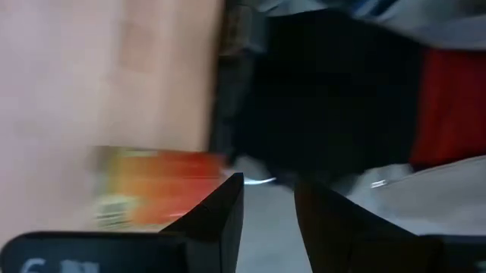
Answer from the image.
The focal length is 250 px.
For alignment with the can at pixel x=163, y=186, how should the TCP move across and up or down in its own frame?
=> It's 7cm left and 4cm down.
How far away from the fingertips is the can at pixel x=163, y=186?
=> Distance is 11cm.
